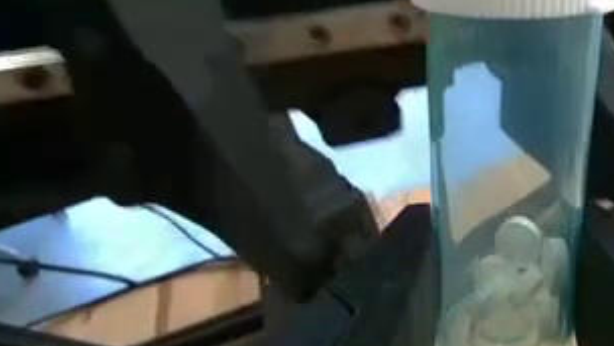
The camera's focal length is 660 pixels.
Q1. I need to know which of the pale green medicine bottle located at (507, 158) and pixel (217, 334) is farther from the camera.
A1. pixel (217, 334)

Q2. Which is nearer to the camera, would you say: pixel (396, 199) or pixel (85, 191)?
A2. pixel (85, 191)

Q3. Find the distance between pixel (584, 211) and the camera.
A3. 9.3 centimeters

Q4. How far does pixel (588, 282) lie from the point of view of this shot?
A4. 8.4 centimeters

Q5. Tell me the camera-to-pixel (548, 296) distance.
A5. 9.0 centimeters

